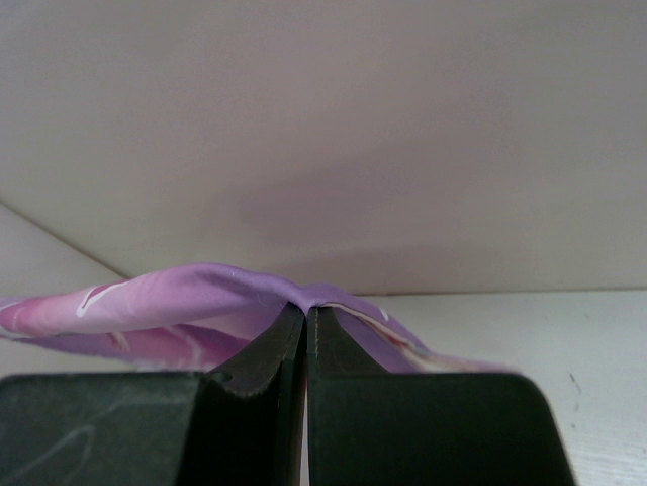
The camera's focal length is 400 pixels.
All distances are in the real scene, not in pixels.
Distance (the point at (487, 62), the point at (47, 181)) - 0.638 m
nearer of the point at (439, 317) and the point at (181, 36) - the point at (181, 36)
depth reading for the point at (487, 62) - 0.298 m
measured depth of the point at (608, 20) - 0.257 m
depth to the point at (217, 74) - 0.368 m
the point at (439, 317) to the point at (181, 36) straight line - 0.484 m
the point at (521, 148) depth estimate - 0.354 m
